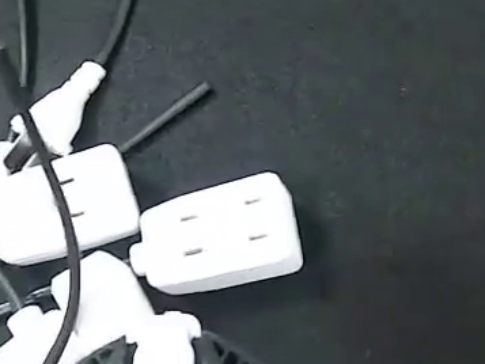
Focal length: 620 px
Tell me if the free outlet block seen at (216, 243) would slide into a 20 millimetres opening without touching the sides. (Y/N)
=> N
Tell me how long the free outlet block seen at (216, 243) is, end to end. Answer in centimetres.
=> roughly 5.3 centimetres
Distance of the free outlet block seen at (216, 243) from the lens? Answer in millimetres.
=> roughly 191 millimetres
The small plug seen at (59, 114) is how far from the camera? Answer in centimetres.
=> roughly 23.1 centimetres
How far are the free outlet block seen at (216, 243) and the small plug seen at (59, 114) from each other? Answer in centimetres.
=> roughly 8.6 centimetres
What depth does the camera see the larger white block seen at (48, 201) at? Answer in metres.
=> roughly 0.205 metres
